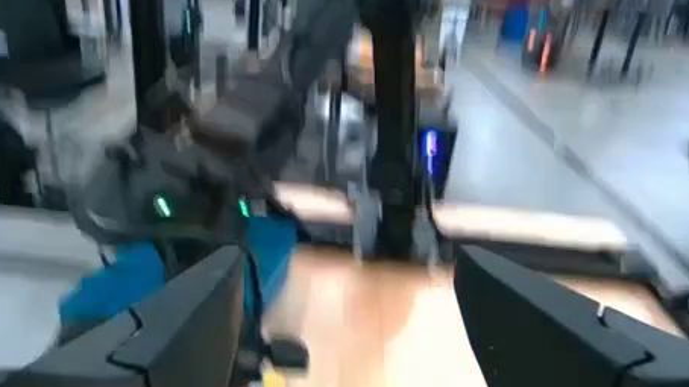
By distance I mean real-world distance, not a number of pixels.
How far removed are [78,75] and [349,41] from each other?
2.552m

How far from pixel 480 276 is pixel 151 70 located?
2.127 ft

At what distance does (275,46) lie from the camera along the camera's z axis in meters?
0.415

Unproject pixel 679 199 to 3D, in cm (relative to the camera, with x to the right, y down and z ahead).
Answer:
(211.5, 3.7, 326.6)

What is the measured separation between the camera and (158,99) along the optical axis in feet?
2.180

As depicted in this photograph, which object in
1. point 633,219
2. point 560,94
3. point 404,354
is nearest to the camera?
point 404,354

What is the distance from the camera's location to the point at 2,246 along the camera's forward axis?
6.766 ft

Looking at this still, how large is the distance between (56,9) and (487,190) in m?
2.729

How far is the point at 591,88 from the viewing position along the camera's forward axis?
18.444 ft

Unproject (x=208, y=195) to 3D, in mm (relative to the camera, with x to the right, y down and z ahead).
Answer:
(-97, 1, 344)

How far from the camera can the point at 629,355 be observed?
0.064m

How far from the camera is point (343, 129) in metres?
3.422

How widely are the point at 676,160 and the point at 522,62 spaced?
2.430m

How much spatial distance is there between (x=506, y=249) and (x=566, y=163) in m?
3.218

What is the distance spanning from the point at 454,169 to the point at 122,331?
11.184 feet

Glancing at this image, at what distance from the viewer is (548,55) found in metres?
5.777

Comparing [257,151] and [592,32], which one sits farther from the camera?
[592,32]

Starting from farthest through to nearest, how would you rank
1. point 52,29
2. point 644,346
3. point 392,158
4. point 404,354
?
point 52,29
point 392,158
point 404,354
point 644,346

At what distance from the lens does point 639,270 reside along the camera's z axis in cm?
74.3

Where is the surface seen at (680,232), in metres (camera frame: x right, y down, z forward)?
(1.851, 0.217, 2.848)

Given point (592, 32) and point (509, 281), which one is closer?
point (509, 281)

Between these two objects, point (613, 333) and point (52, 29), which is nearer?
point (613, 333)

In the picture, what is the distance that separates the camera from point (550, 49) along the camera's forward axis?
5725mm
